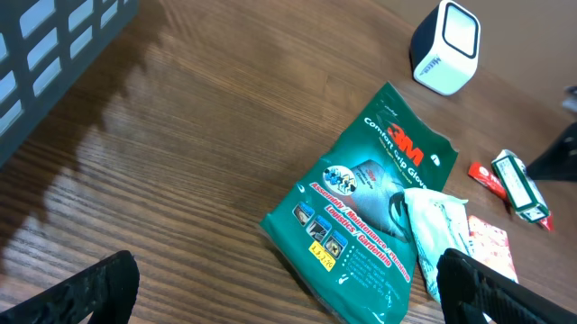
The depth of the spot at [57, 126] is 21.1 centimetres.
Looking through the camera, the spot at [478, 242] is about 30.9 centimetres away.
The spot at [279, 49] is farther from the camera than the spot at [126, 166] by 14.8 centimetres.
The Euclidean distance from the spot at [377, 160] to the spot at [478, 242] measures 14.1 centimetres.
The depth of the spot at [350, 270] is 21.9 centimetres.
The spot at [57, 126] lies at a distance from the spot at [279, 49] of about 24.9 centimetres.
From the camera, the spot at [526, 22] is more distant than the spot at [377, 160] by 25.5 centimetres.
